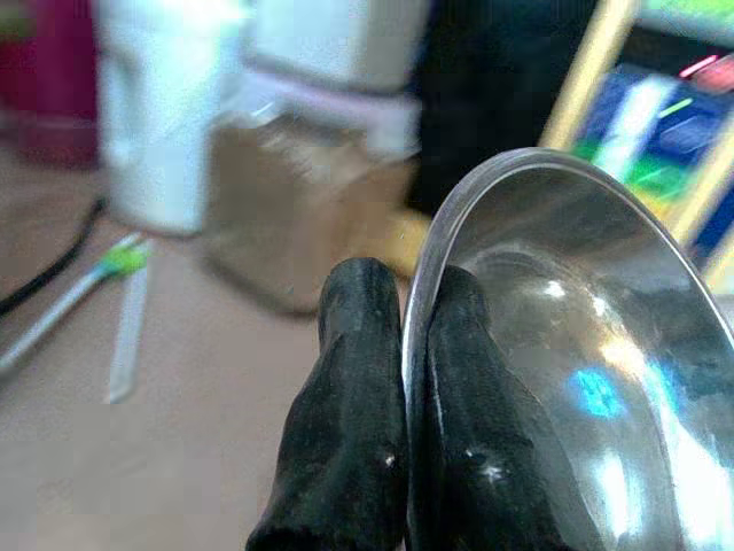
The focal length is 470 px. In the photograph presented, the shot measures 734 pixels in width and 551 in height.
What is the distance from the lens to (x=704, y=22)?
0.25 meters

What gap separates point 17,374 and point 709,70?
391 millimetres

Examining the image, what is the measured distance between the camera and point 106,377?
0.768 ft

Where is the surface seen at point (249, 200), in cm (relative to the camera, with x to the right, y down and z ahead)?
(-7.6, -4.8, 29.3)

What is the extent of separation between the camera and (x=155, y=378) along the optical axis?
242 millimetres

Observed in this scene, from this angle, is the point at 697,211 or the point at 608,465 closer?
the point at 608,465

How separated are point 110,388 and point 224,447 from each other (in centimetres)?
6.6

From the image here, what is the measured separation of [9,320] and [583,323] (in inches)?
11.11

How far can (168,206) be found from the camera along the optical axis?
350 mm

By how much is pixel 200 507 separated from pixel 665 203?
302mm

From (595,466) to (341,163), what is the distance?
19.9 centimetres

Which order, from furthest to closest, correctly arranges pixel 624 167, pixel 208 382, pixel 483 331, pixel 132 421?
pixel 624 167
pixel 208 382
pixel 132 421
pixel 483 331

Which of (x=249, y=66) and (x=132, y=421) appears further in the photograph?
(x=249, y=66)

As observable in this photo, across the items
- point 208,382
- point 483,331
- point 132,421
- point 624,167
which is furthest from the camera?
point 624,167

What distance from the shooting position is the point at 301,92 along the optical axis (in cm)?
26.7

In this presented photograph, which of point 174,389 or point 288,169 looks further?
point 288,169

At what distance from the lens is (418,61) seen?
12.84 inches

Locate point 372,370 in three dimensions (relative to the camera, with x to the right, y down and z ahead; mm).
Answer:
(0, 13, 66)

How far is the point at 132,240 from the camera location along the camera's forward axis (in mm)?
347

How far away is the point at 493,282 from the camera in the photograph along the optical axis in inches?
5.96

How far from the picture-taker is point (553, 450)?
0.06 m

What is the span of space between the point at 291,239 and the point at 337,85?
0.10 metres

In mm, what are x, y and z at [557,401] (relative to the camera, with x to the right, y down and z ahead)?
(65, 43, 160)
